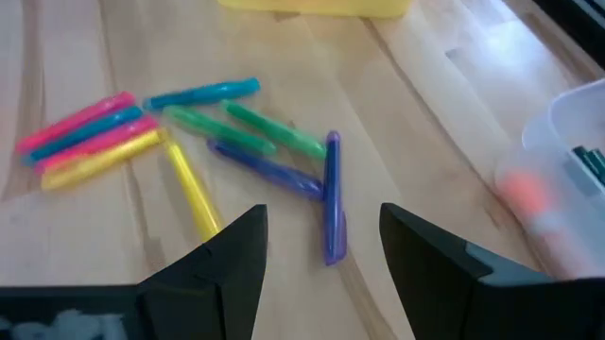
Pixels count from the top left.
For the purple marker seen at (335, 221), the stationary target, which direction must the yellow marker seen at (60, 178) be moved horizontally in the image?
Right.

So the gripper's too far from the purple marker seen at (335, 221) — which way should it move in the image, up or down?
Down.

